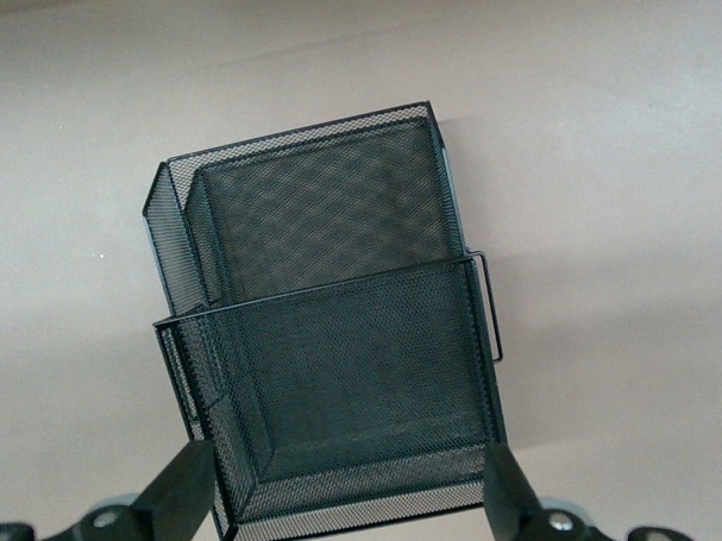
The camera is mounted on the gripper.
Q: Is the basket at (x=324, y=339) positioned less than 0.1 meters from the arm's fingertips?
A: Nope.
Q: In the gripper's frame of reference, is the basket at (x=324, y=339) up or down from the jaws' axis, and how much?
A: 0.036 meters down.
